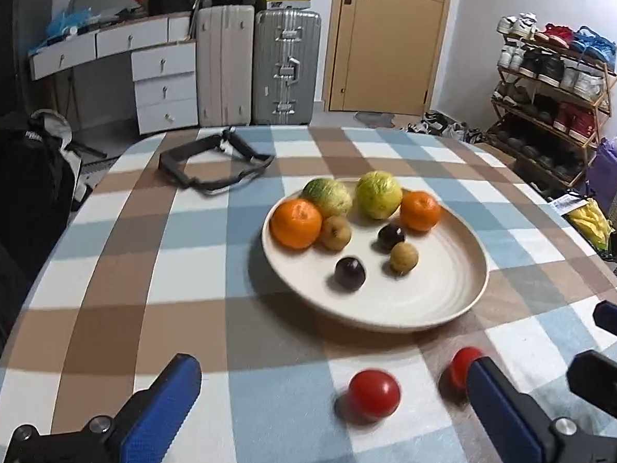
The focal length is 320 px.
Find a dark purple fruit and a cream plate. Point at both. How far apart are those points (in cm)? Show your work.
Dark purple fruit: at (351, 275), depth ≈ 23.7 cm
Cream plate: at (449, 279), depth ≈ 27.0 cm
Difference across the image ≈ 9.0 cm
Depth difference = 27.0 - 23.7 = 3.3 cm
Distance = √(difference across the image² + depth difference²) = √(9.0² + 3.3²) = 9.6 cm
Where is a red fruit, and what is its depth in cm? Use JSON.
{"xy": [374, 392], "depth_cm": 16.1}
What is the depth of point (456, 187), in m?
0.43
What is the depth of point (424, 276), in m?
0.27
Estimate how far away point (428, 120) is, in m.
2.10
